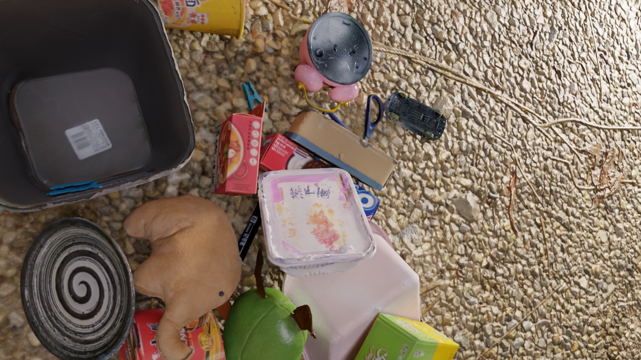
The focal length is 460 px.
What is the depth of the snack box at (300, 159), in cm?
72.5
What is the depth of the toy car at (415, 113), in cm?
82.1
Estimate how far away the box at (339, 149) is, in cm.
71.6
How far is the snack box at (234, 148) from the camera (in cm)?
64.5
